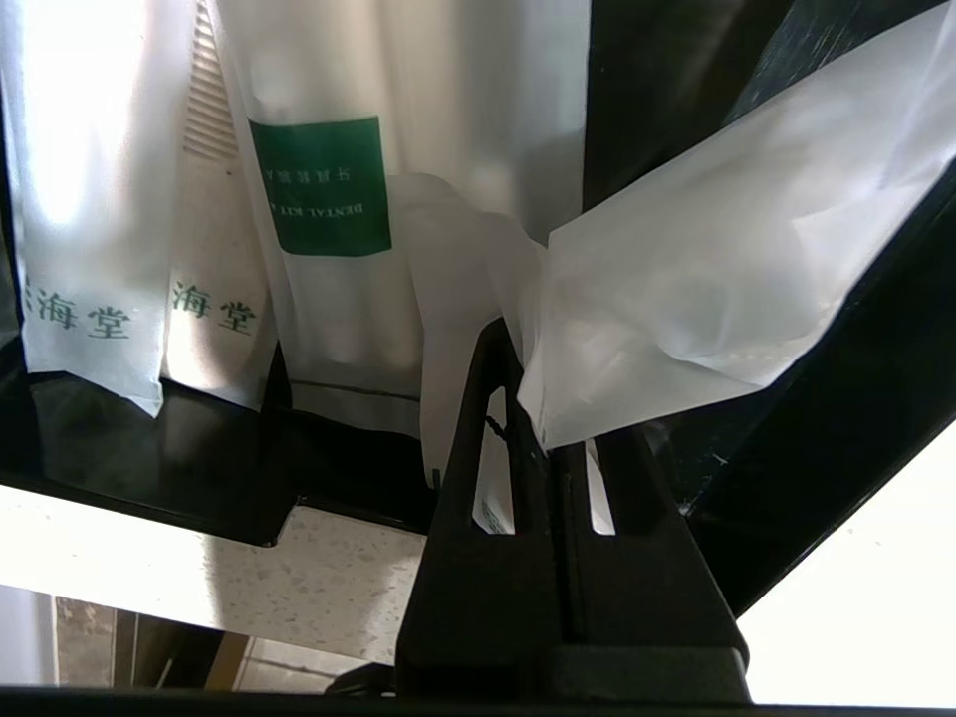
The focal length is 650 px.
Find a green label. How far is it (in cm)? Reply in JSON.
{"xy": [321, 165], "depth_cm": 13.3}
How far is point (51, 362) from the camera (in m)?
0.16
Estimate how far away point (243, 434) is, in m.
0.17
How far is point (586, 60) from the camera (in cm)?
12.8
